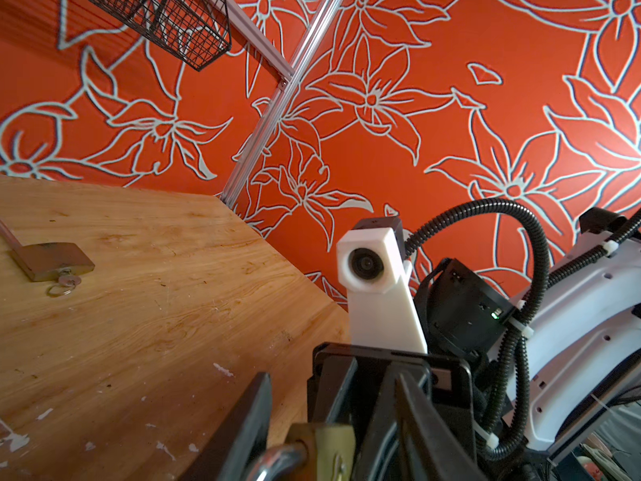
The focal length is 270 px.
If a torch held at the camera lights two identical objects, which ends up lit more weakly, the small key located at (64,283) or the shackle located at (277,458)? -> The small key
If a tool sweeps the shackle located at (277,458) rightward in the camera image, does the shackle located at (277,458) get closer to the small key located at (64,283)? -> No
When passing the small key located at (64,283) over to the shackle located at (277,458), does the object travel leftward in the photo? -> No
